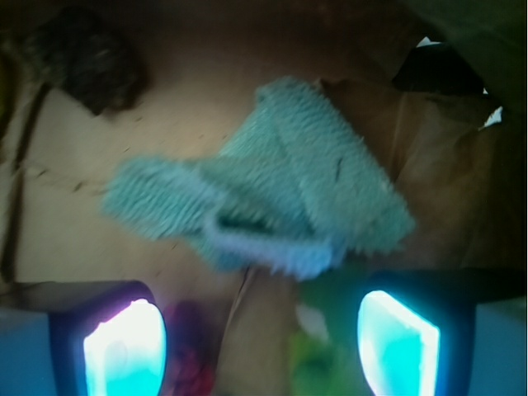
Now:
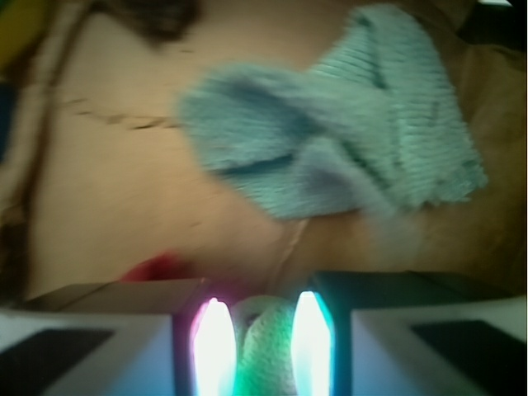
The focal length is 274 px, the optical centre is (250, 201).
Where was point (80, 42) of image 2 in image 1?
[39, 118]
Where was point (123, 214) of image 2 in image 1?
[93, 271]
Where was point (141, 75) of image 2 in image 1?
[97, 145]
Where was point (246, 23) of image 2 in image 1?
[190, 89]
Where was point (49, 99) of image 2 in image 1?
[16, 173]
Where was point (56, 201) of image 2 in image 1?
[33, 263]
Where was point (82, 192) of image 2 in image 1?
[55, 254]
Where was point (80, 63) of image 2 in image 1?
[41, 137]
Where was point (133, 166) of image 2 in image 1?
[98, 227]
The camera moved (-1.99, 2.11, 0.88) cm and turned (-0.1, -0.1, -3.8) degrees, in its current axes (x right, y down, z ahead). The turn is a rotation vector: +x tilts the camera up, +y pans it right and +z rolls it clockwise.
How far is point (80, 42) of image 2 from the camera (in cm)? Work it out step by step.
Same point in image 1: (39, 118)
Lens distortion: too large to triangulate
Depth ≈ 9.9 cm
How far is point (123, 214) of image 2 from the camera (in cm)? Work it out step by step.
Same point in image 1: (93, 271)
Lens distortion: small
With the camera's turn undone = (93, 271) rotated by (0.1, 0.1, 3.8) degrees = (89, 260)
Parallax in y = 260 - 214 = 46 px
Pixels from centre = 260 - 201 = 59 px
Depth = (focal length · move down - pixels from centre · move ahead) / parallax = (274 · 2.11 - 59 · 0.88) / 46 = (578.14 - 51.92) / 46 = 526.22 / 46 = 11.4 cm
